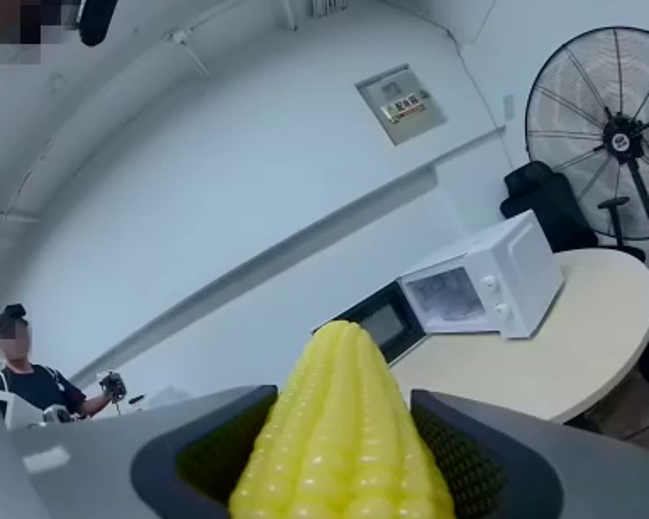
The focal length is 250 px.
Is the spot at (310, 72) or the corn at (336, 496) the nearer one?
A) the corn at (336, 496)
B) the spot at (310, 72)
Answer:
A
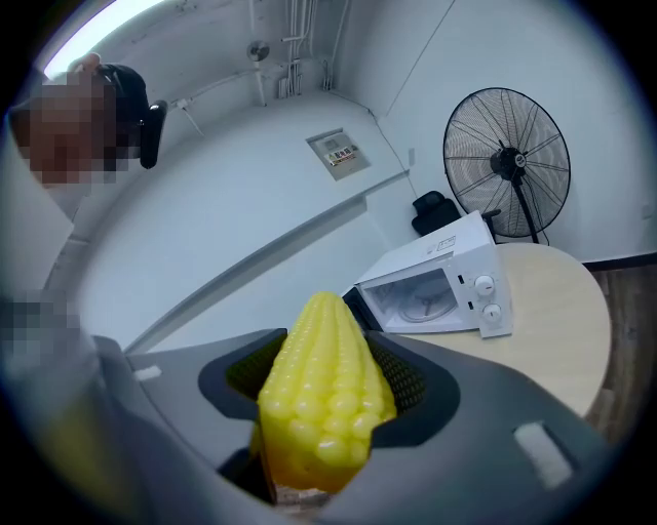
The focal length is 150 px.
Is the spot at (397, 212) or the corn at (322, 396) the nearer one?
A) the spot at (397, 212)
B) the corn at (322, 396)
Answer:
B
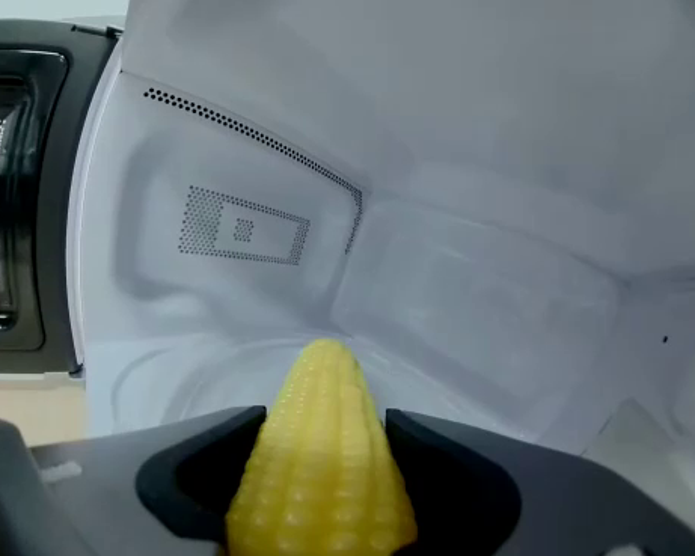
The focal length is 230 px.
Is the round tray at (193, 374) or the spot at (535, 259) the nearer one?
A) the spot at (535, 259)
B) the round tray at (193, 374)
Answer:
B
